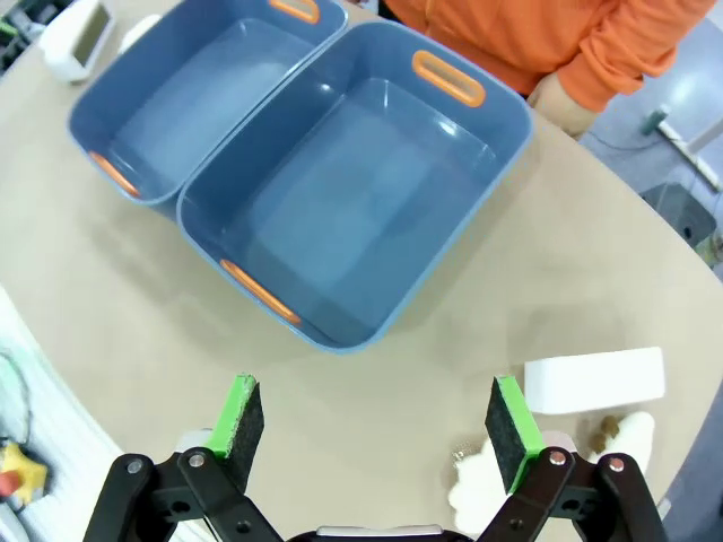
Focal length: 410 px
**Question:** In this picture, how far from the camera is the spot at 506,73, in m?
**Answer:** 0.501 m

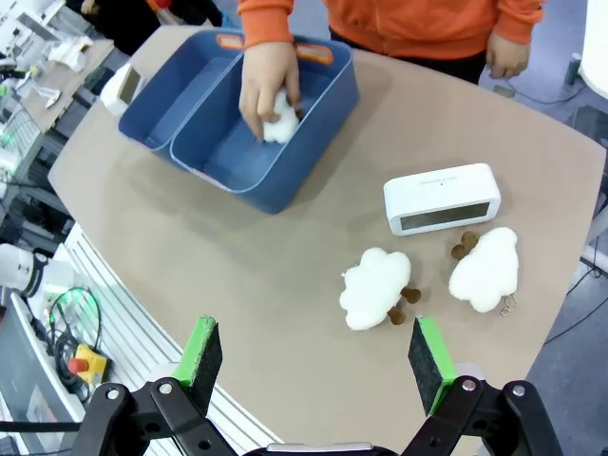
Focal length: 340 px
**Question:** In this picture, how far from the camera is the spot at 22,158, in m?
**Answer:** 1.372 m

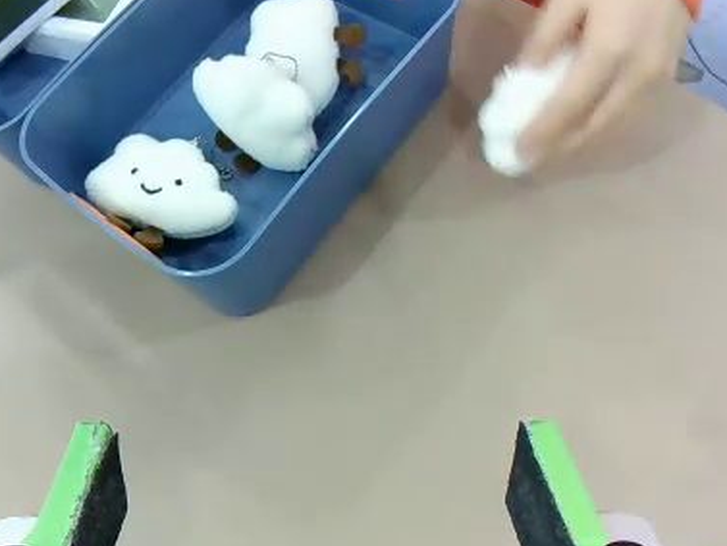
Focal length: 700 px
**Question:** In this picture, how far from the camera is the spot at 562,400, in m?
**Answer:** 0.424 m

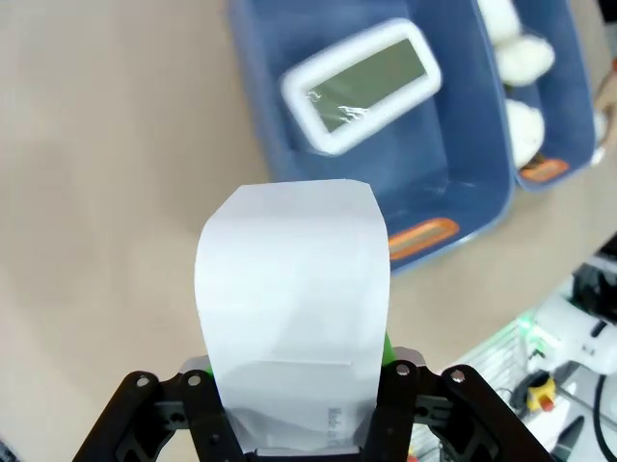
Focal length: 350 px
**Question:** In this picture, how far from the camera is the spot at 351,48, in m?
**Answer:** 0.239 m

